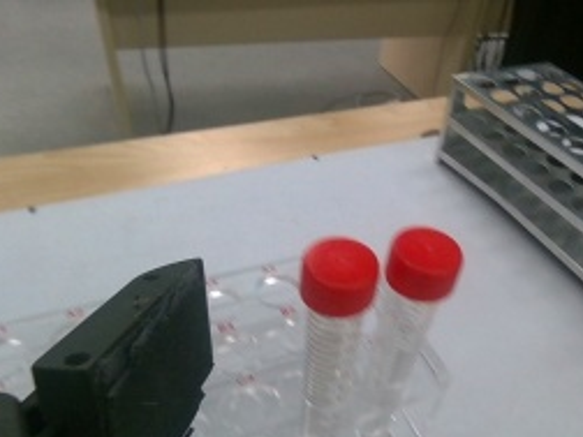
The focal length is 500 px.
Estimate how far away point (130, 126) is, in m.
1.499
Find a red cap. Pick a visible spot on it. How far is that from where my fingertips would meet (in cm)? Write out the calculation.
Where the fingertips would meet: pixel (407, 286), depth ≈ 11.2 cm
Red cap: pixel (341, 267), depth ≈ 13.0 cm
Ahead = object depth - fingertip depth = 13.0 - 11.2 = 1.8 cm
Right of the fingertips ≈ -1.5 cm
Down from the fingertips ≈ -0.5 cm
Distance = √(ahead² + right² + down²) = √(1.8² + (-1.5)² + (-0.5)²) = 2.4 cm
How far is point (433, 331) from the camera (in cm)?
28.7
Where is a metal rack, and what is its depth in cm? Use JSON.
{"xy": [551, 146], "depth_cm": 31.3}
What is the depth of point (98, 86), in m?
1.868
